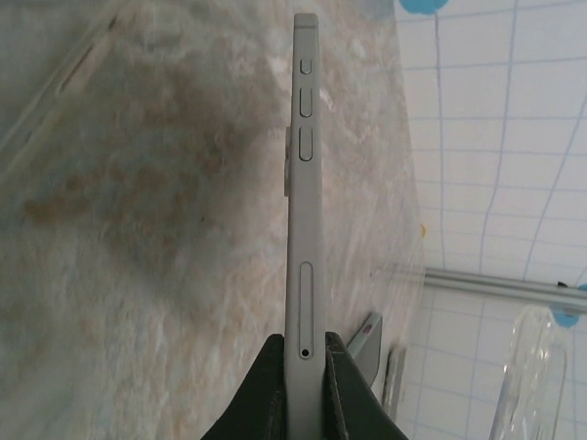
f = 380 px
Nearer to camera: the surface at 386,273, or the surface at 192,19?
surface at 192,19

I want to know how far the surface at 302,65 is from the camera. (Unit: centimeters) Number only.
11

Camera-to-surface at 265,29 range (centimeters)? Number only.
18

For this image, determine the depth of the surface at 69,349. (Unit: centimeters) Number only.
10

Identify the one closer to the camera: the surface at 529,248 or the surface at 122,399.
surface at 122,399

